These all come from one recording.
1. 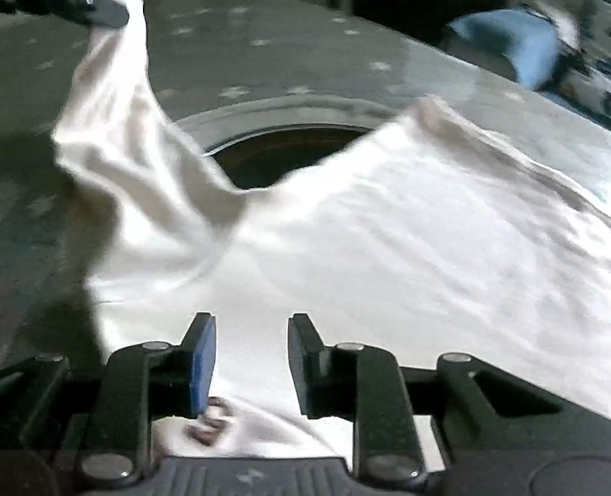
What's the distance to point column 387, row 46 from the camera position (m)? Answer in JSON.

{"answer_m": 0.543}

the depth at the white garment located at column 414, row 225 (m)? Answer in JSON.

{"answer_m": 0.294}

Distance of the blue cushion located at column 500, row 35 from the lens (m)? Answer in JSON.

{"answer_m": 1.134}

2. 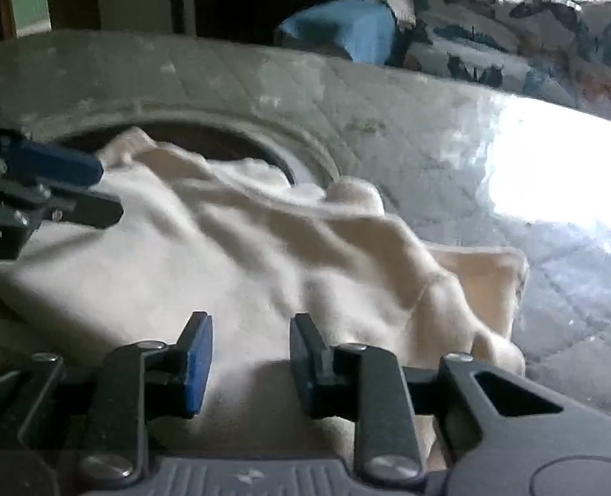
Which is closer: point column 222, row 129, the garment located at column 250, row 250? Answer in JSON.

{"answer": "garment located at column 250, row 250"}

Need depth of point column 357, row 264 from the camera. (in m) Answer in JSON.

{"answer_m": 0.215}

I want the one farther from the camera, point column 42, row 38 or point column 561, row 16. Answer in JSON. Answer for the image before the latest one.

{"answer": "point column 561, row 16"}

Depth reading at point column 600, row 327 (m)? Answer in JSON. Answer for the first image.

{"answer_m": 0.238}

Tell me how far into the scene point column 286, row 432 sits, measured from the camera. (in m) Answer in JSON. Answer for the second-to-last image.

{"answer_m": 0.176}

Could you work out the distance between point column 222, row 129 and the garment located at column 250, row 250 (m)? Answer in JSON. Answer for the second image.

{"answer_m": 0.190}

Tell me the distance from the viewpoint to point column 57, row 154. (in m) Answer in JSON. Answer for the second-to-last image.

{"answer_m": 0.317}

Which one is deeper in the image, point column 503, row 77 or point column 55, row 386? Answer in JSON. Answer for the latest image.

{"answer": "point column 503, row 77"}

